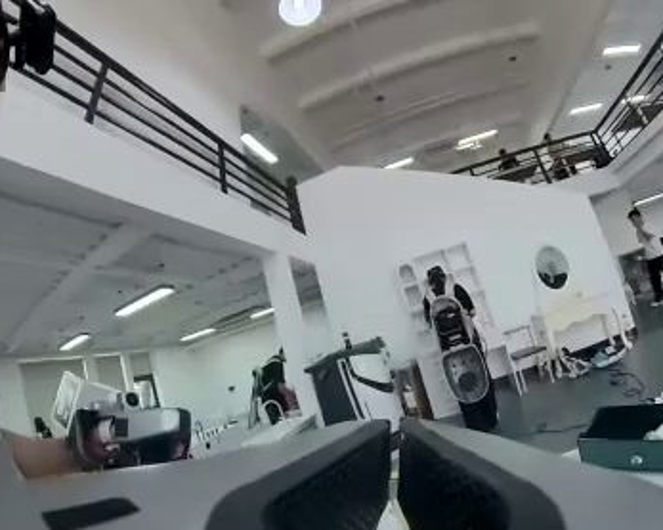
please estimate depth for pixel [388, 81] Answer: Depth: 224.0 inches.
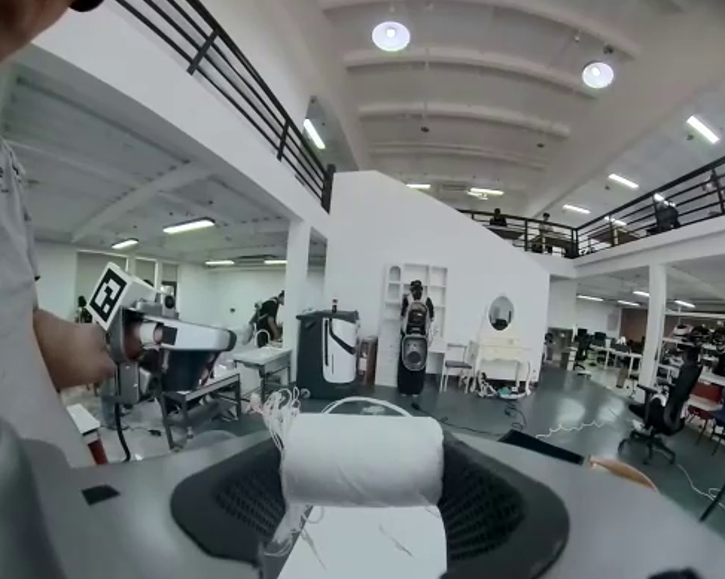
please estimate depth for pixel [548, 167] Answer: Depth: 212.4 inches.
